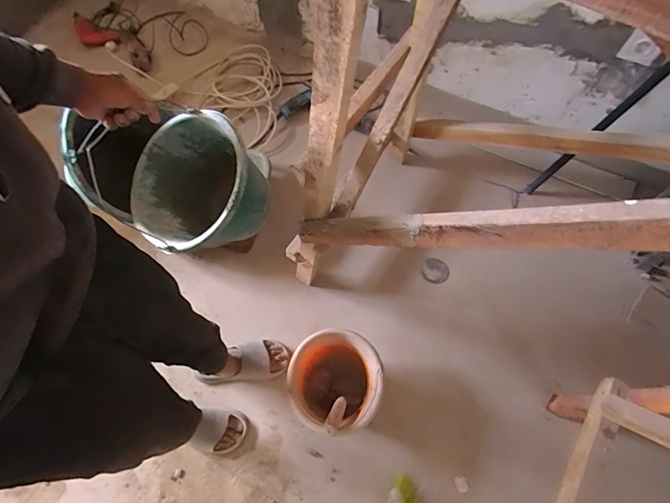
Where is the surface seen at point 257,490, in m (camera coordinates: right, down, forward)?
(-0.204, 0.629, 0.986)

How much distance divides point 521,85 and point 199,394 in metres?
1.365

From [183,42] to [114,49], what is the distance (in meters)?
0.278

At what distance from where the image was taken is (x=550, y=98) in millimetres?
1185

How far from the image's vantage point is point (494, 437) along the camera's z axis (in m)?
1.033

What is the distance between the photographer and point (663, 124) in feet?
3.513

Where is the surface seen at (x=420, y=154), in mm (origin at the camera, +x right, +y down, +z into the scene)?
(310, -351, 1358)

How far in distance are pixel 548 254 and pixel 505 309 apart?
20.8 cm

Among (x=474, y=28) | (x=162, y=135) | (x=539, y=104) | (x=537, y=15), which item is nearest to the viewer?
(x=162, y=135)

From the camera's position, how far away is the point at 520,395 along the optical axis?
3.477 ft

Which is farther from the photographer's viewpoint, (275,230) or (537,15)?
(275,230)

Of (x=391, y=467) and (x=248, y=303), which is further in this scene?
(x=248, y=303)

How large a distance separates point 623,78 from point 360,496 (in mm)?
1322

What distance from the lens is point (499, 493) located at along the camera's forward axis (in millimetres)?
977

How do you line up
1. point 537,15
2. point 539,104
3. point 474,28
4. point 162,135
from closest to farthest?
point 162,135 → point 537,15 → point 474,28 → point 539,104

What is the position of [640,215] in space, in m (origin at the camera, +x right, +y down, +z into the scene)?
(0.358, -0.042, 0.439)

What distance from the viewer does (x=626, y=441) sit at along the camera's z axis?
1.016 meters

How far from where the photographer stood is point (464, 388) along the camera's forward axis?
42.96 inches

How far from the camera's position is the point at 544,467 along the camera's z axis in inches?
38.43

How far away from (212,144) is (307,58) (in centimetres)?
91.8

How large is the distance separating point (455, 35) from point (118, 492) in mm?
1632

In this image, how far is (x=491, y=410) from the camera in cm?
105.8

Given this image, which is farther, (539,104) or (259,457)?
(539,104)
